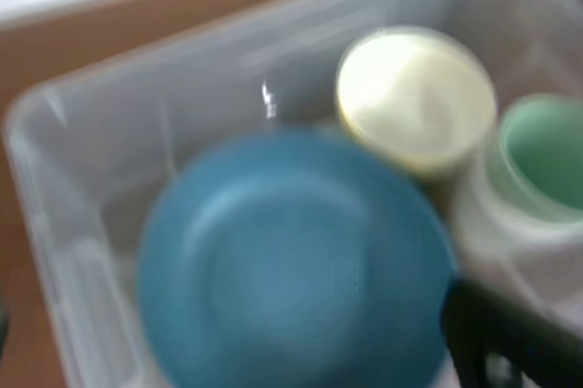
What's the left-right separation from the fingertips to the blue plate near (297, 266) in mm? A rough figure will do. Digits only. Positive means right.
52
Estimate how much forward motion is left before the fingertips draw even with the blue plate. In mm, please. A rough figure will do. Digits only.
193
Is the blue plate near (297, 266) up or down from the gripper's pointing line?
down
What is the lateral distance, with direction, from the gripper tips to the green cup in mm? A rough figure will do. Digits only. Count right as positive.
223
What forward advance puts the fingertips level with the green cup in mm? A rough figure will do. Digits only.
194
